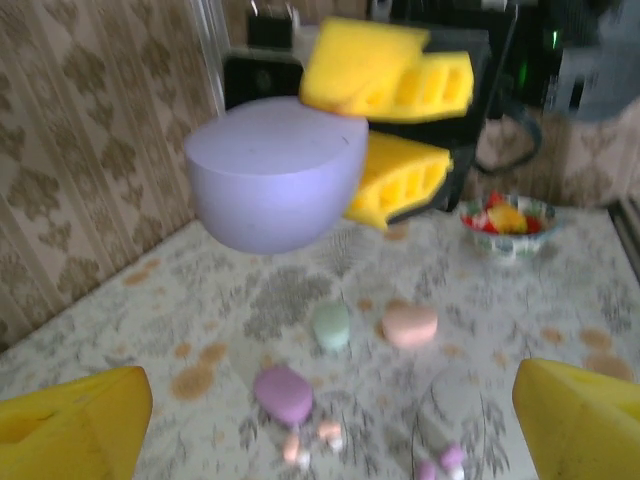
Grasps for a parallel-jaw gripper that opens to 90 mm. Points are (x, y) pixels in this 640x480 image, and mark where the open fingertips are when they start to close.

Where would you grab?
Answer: [[369, 339], [445, 317]]

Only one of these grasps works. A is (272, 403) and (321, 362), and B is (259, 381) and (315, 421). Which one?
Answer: B

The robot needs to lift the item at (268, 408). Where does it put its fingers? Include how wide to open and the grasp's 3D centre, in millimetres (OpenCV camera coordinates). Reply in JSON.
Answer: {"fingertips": [[257, 424], [309, 379]], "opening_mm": 65, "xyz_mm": [-36, 149, 361]}

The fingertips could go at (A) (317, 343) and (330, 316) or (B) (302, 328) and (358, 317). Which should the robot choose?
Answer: B

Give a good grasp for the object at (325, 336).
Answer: [[304, 333], [359, 327]]

